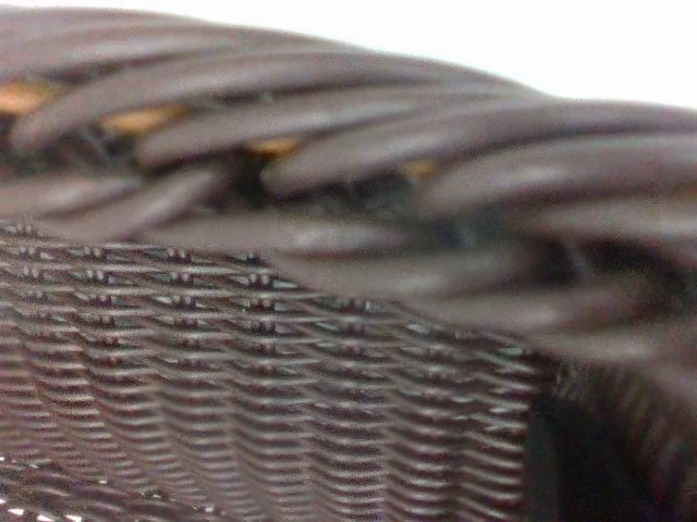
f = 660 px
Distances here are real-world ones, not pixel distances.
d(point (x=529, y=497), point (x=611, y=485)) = 3.1 cm
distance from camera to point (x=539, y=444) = 11.6 cm
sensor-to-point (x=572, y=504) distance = 9.2 cm
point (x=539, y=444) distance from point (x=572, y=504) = 2.4 cm
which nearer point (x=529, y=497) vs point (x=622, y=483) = point (x=622, y=483)
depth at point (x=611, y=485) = 9.4 cm
